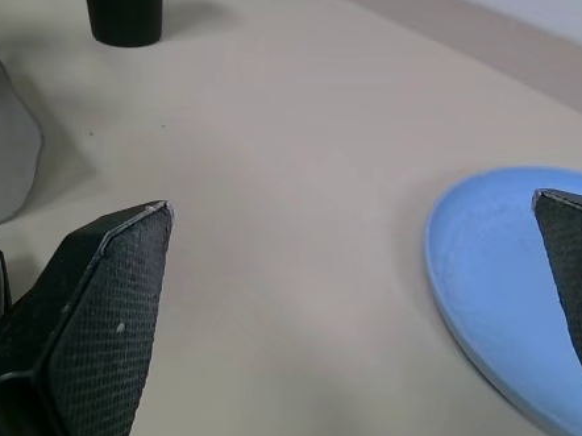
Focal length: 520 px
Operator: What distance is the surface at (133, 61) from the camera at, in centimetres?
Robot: approximately 43.7 cm
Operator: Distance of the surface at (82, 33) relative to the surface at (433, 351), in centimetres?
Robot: approximately 41.1 cm
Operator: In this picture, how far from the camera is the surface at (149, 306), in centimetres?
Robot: approximately 8.8 cm
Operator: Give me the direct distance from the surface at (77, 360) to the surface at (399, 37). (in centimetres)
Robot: approximately 57.5 cm
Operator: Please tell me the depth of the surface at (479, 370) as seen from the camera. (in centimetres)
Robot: approximately 23.4 cm
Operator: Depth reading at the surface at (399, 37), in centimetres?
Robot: approximately 57.3 cm
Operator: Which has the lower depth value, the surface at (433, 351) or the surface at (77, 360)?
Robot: the surface at (77, 360)
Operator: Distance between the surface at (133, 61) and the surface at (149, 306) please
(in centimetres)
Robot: approximately 39.5 cm
